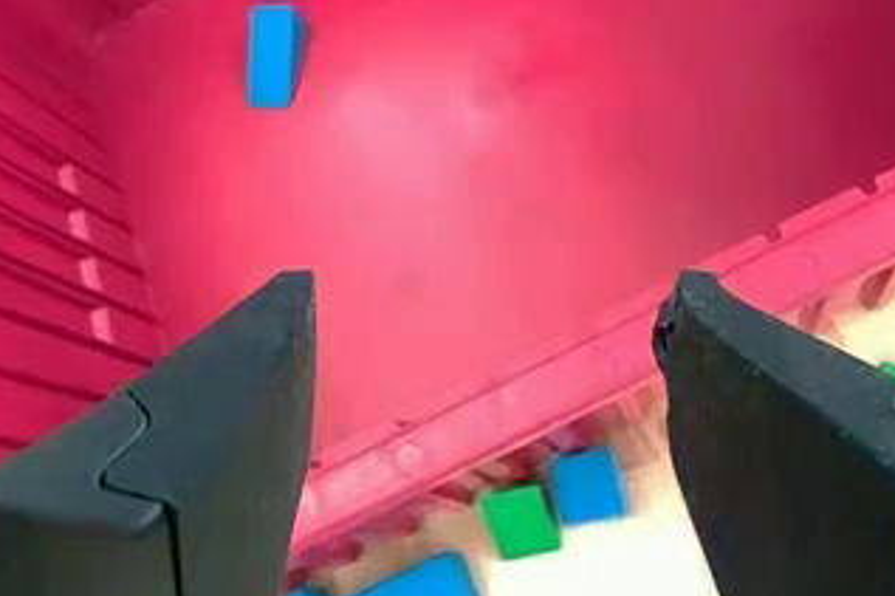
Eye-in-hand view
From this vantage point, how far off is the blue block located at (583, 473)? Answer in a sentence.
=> In this image, the depth of the blue block located at (583, 473) is roughly 0.433 m.
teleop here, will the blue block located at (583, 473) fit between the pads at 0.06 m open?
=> yep
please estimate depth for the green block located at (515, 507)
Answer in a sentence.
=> Measured from the camera, the green block located at (515, 507) is 0.437 m away.
